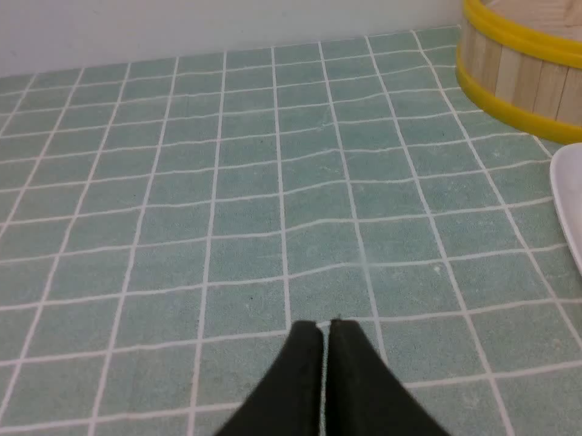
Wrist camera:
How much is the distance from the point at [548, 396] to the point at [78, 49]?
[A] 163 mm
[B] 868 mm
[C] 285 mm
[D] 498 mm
[D]
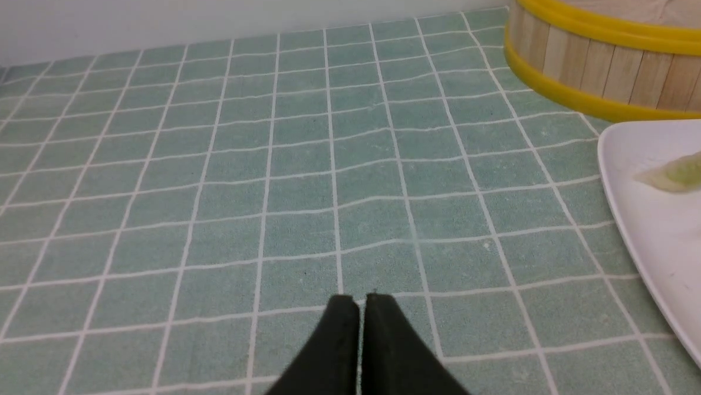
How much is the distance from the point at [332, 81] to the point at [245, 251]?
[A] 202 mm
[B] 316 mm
[A]
